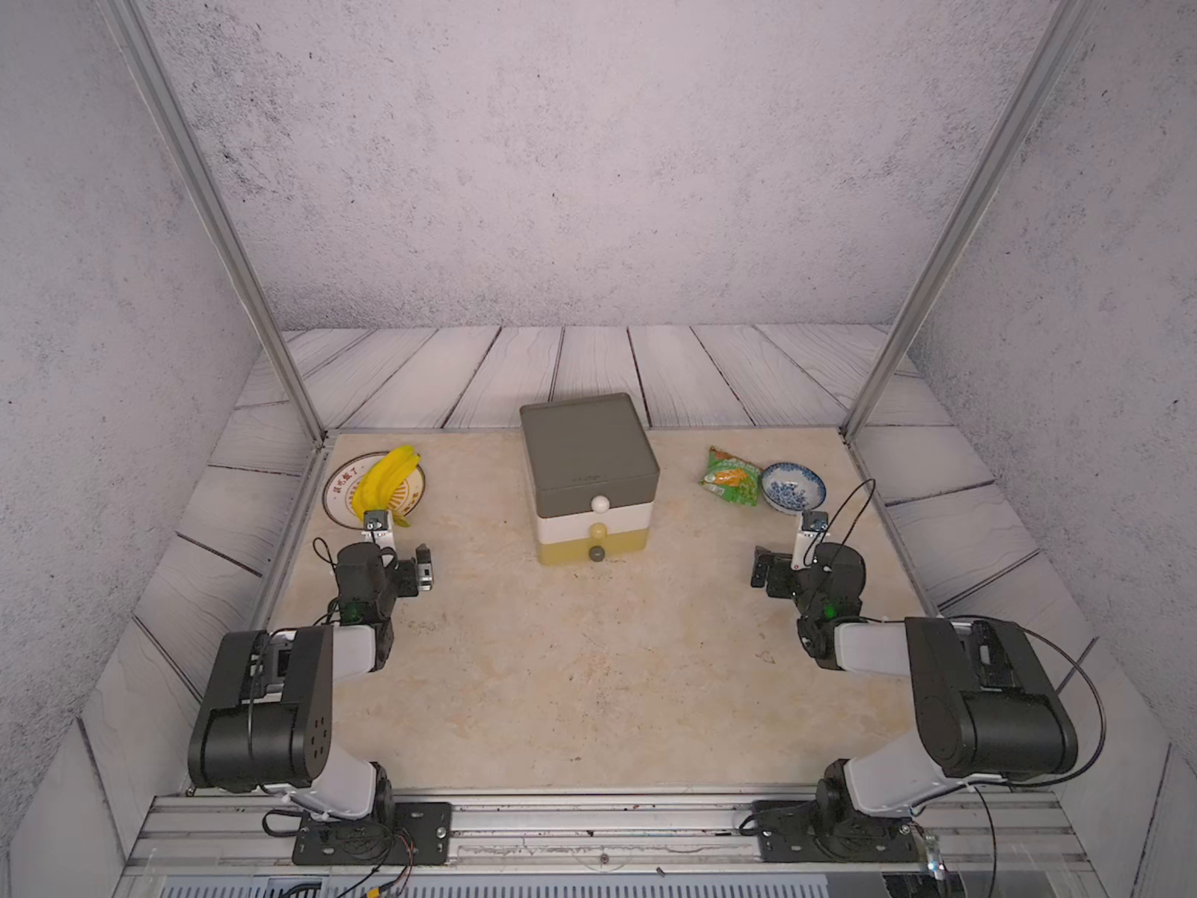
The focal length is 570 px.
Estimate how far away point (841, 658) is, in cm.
67.7
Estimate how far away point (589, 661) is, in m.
0.91
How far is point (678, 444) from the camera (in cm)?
121.7
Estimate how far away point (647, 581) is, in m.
1.01
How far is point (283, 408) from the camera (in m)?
1.15
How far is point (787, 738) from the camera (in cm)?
83.0
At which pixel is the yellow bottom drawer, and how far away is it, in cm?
(598, 548), 99.8 cm
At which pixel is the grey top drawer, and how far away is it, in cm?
(587, 454), 91.1 cm
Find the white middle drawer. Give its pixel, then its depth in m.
(622, 519), 0.945 m
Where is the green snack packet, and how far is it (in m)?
(732, 478), 1.083 m
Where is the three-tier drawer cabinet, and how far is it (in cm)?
(592, 463), 89.6 cm
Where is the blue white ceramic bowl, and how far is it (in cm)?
(786, 486), 111.7 cm
